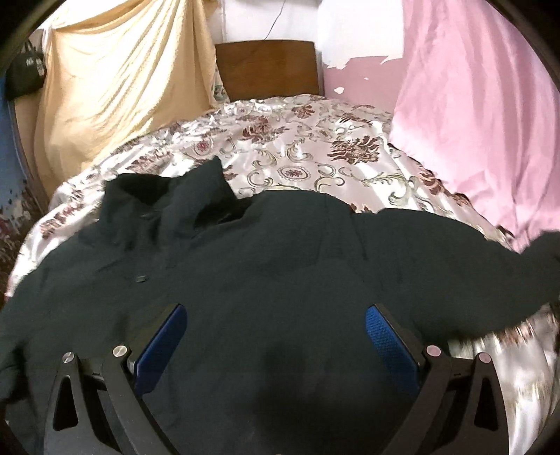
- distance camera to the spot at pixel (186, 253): 24 cm
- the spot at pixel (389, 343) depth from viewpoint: 8 cm
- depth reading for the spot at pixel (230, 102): 120 cm
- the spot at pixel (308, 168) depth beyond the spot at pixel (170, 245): 20 cm
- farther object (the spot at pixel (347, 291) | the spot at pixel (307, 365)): the spot at pixel (347, 291)
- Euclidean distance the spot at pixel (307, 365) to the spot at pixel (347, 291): 8 cm
